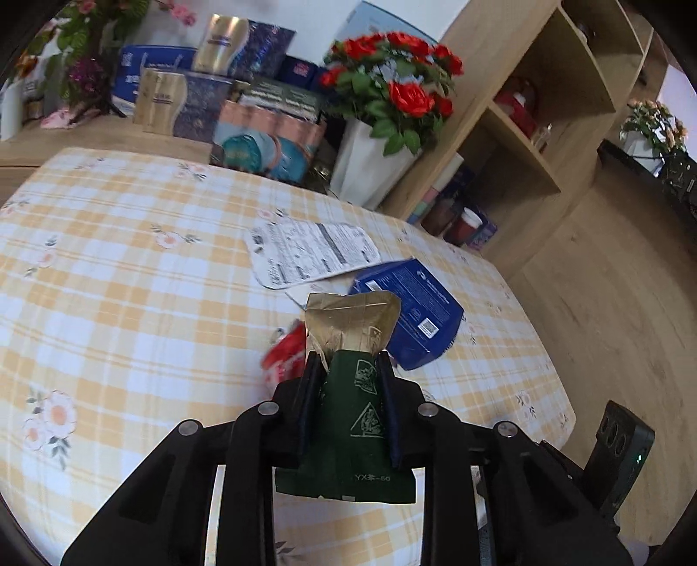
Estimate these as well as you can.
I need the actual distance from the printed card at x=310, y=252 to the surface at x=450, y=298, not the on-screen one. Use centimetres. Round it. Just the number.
21
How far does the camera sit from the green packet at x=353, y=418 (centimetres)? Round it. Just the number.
9
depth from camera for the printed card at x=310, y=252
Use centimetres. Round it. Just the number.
34
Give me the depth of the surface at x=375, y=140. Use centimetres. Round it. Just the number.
46
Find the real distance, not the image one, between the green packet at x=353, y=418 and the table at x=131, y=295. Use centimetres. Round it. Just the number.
24
